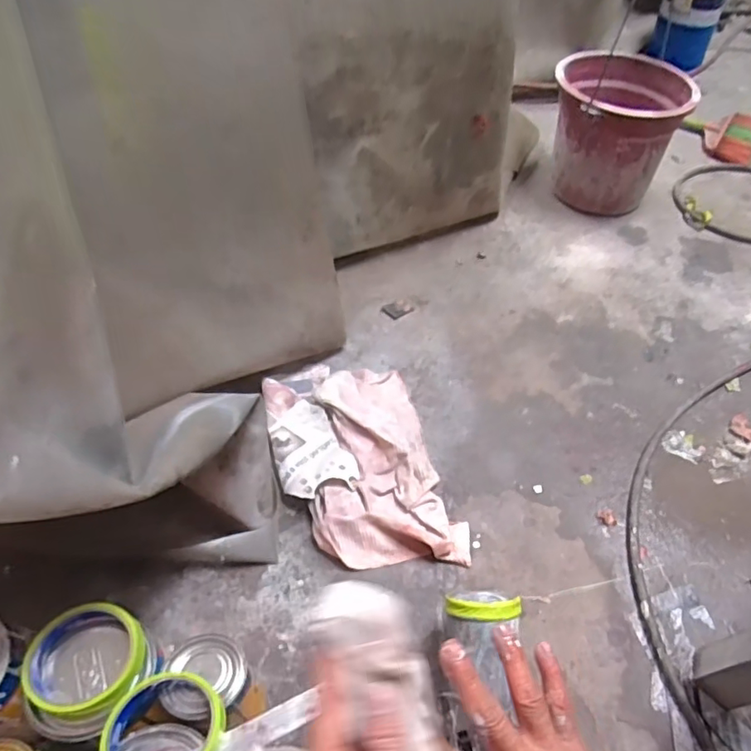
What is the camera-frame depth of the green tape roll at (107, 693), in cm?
49.1
